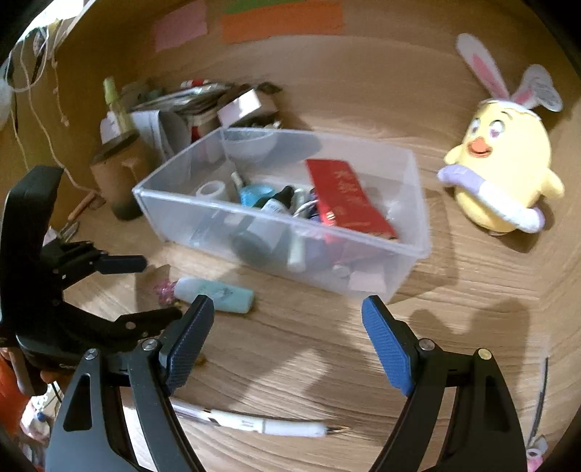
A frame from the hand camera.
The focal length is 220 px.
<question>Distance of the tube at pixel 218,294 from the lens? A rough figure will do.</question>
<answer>17 centimetres</answer>
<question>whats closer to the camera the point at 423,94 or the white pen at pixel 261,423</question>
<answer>the white pen at pixel 261,423</answer>
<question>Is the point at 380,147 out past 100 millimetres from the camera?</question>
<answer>yes</answer>
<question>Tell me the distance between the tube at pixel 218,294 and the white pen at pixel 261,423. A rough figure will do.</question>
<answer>11 centimetres</answer>
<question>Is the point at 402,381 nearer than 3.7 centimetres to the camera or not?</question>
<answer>no</answer>
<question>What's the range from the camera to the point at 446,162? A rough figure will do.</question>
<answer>28 centimetres</answer>
